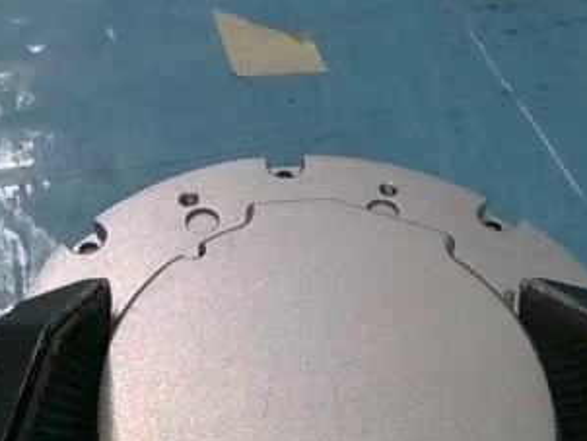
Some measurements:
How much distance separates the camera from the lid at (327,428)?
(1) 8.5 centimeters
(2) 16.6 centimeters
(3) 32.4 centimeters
(1)
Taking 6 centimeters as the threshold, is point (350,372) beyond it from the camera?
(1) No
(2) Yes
(2)
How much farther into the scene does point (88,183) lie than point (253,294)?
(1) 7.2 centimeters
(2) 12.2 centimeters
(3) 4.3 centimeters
(1)
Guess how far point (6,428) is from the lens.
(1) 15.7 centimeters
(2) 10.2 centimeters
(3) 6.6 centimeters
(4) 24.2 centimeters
(3)
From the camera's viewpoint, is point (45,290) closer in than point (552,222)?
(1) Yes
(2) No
(1)
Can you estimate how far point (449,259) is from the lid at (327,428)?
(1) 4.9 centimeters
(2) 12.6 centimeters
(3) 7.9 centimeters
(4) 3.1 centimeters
(4)
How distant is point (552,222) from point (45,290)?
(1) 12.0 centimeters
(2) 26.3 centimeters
(1)
